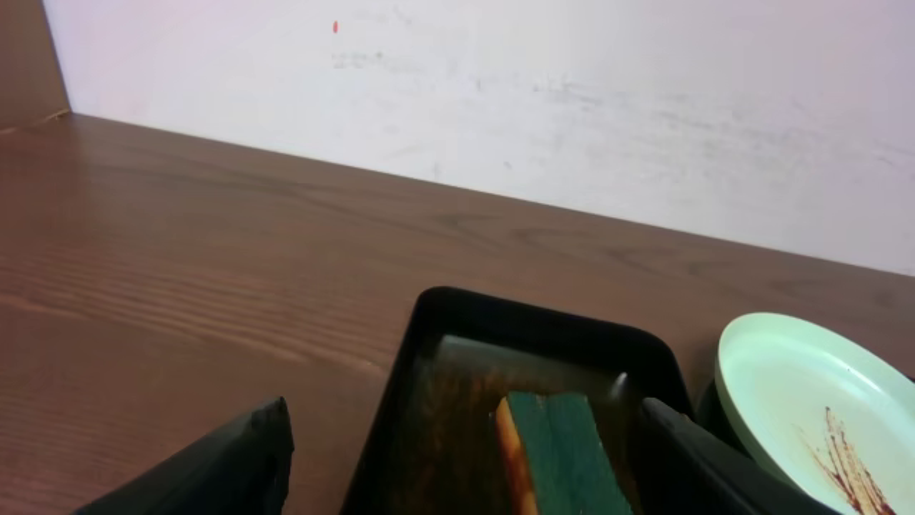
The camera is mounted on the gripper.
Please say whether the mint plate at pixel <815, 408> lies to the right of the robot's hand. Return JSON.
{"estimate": true}
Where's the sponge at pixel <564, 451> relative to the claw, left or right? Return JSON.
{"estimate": "right"}
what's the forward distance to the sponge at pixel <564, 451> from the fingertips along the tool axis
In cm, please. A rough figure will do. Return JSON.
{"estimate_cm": 11}
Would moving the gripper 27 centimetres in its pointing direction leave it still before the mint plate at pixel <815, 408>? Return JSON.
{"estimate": false}
